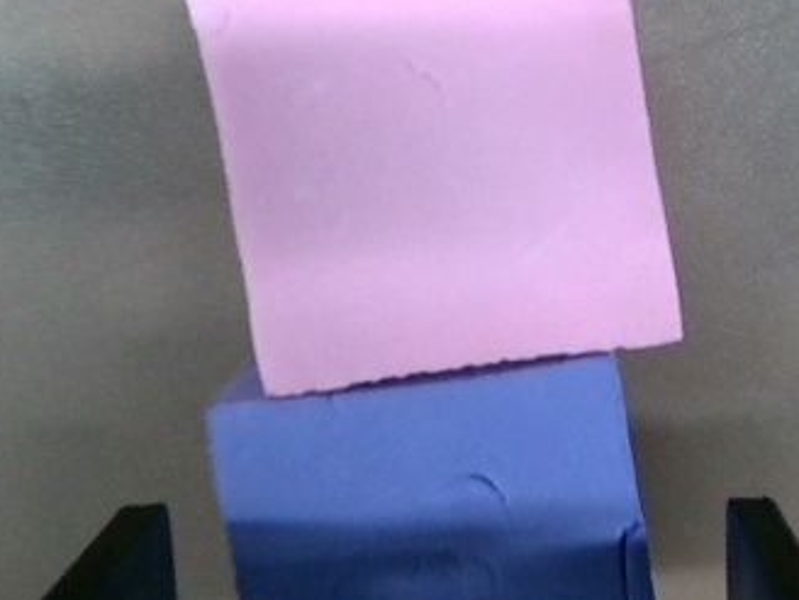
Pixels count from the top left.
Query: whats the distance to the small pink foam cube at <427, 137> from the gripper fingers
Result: The fingertips are 3.0 in from the small pink foam cube at <427, 137>.
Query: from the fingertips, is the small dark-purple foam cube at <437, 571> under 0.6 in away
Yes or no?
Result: no
